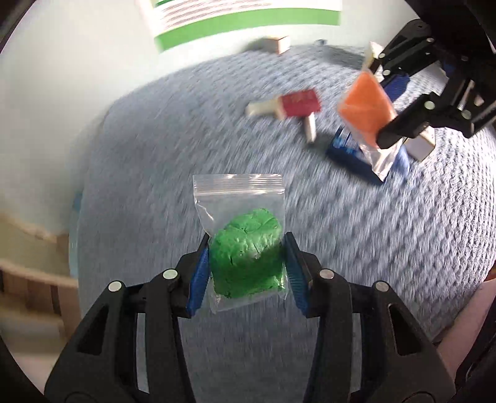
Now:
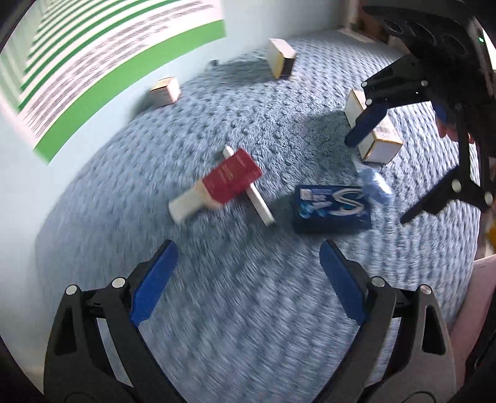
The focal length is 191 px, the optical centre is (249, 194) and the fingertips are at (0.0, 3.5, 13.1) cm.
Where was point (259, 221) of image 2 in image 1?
[304, 137]
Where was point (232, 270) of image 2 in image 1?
[268, 156]
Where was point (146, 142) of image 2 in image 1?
[248, 68]
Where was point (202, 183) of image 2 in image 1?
[279, 98]
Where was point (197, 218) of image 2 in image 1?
[263, 118]
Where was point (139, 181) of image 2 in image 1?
[232, 88]
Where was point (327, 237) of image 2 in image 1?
[347, 170]
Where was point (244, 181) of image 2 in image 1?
[306, 107]
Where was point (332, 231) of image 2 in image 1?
[352, 169]
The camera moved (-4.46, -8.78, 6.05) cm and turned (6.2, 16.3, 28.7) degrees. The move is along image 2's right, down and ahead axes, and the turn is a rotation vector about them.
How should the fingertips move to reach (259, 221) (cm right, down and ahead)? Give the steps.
Same point in image 1: (304, 137)
Lens distortion: too large to triangulate
Depth ≈ 20.0 cm
Right of the camera = (x − centre x) × depth ÷ focal length = (259 − 249) × 20.0 ÷ 191 = 1.0 cm
Down from the camera = (y − centre y) × depth ÷ focal length = (221 − 194) × 20.0 ÷ 191 = 2.8 cm
Offset = (right, down, depth) − fingertips = (1.0, 2.8, 20.0) − (0.0, 3.5, 13.1) = (1.0, -0.7, 6.9) cm
Would the fingertips close on that exact spot? no
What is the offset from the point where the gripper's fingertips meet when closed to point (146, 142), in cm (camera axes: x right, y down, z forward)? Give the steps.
Same point in image 1: (248, 68)
Lens distortion: too large to triangulate
Depth ≈ 27.6 cm
Right of the camera ≈ -17.1 cm
Down from the camera ≈ -8.6 cm
Offset = (right, down, depth) − fingertips = (-17.1, -8.6, 27.6) − (0.0, 3.5, 13.1) = (-17.1, -12.1, 14.5) cm
Would the fingertips close on that exact spot? no
